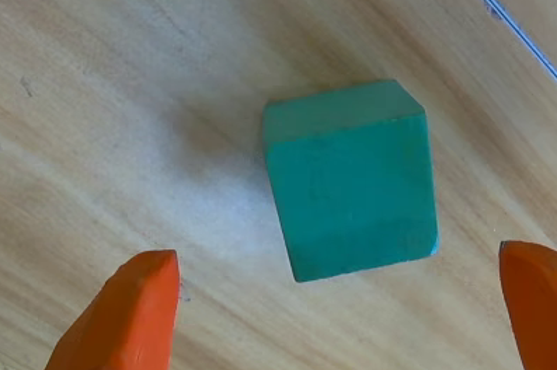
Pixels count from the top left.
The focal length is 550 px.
[INFO] the green cube - width (inches): 1.6
